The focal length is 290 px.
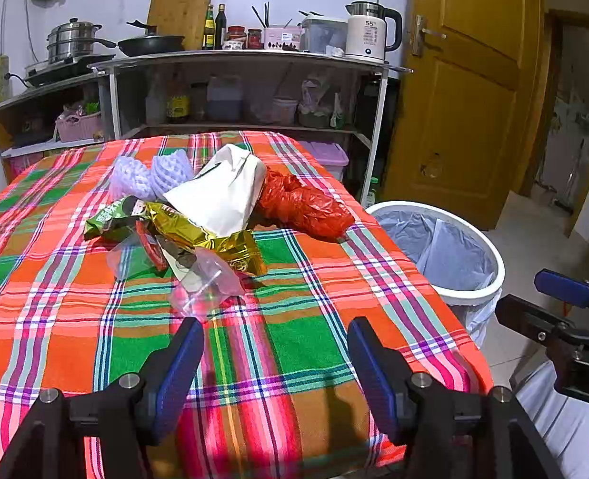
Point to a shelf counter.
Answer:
(243, 60)

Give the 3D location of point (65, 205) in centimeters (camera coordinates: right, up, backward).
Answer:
(-30.0, 4.7, -29.7)

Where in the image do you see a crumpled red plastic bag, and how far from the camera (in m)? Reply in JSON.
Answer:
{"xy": [305, 206], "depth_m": 0.284}

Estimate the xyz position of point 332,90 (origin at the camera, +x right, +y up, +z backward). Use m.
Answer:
(0.179, 0.682, -1.212)

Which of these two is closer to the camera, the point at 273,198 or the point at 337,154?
the point at 273,198

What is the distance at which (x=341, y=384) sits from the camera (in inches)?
6.31

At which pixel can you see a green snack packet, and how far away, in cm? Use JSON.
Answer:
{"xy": [110, 218], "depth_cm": 23.8}

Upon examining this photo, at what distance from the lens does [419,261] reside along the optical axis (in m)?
0.526

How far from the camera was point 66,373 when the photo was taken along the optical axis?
0.131 meters

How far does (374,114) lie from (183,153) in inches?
45.05

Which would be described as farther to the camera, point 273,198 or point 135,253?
point 273,198

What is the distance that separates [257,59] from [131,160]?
864 mm

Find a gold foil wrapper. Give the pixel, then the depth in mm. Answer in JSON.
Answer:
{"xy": [214, 241], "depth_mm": 207}

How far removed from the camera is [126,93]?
960mm

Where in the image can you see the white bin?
(462,289)

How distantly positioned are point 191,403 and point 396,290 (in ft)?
0.603

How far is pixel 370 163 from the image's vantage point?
1.094 metres

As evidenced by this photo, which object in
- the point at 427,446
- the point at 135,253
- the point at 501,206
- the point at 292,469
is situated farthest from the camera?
the point at 501,206

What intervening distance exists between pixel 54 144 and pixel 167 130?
56.3cm

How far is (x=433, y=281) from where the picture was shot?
1.663 feet

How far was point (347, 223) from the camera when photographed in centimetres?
27.8

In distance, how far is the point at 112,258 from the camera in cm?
22.2

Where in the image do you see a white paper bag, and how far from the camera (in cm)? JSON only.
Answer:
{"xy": [224, 194], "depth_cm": 24.9}
